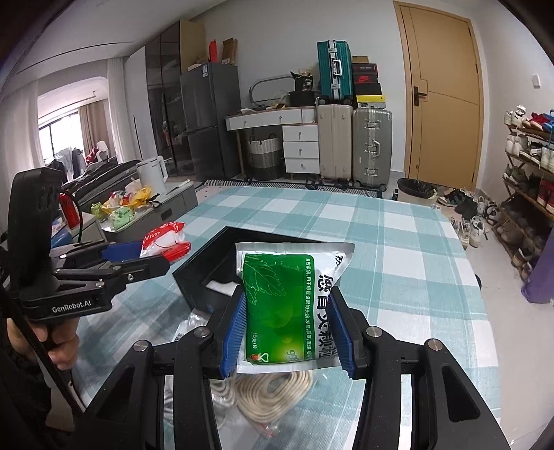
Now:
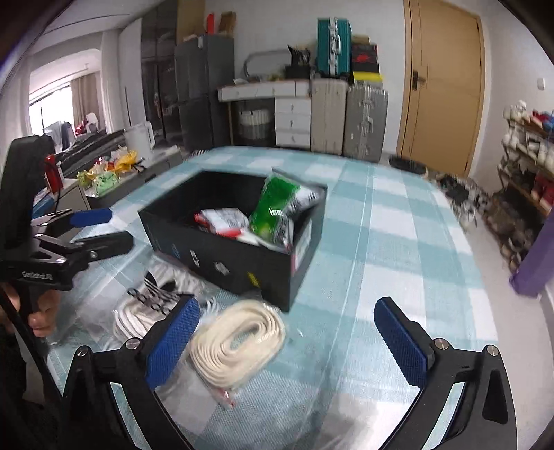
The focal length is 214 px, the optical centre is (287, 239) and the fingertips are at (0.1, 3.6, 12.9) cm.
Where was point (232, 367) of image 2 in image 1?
[270, 406]
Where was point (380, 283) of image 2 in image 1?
[391, 325]
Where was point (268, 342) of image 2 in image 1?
[299, 386]
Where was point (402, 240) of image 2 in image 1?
[412, 281]
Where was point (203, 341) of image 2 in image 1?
[244, 387]
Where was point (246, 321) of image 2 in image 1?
[279, 371]
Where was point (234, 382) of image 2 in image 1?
[273, 418]
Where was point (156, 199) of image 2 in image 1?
[186, 261]
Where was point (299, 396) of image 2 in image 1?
[325, 426]
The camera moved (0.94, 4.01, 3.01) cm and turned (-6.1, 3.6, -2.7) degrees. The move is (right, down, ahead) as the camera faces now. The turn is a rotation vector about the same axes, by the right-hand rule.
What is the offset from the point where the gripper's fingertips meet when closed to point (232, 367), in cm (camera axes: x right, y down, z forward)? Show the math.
In image 1: (270, 406)
Lens distortion: too large to triangulate
Depth by eye ≈ 13.1 cm
Right of the camera ≈ -4.0 cm
Down from the camera ≈ 9.2 cm
From the fingertips = (right, down, depth) - fingertips = (-4.0, 9.2, 13.1) - (0.1, 3.6, 12.9) = (-4.1, 5.6, 0.2) cm
Between the fingers? no
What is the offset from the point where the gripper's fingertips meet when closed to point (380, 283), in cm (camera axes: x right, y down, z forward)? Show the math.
In image 1: (391, 325)
Lens distortion: too large to triangulate
Depth by eye ≈ 21.2 cm
Right of the camera ≈ 10.0 cm
Down from the camera ≈ 4.7 cm
From the fingertips = (right, down, depth) - fingertips = (10.0, 4.7, 21.2) - (0.1, 3.6, 12.9) = (9.9, 1.1, 8.3) cm
Between the fingers? no
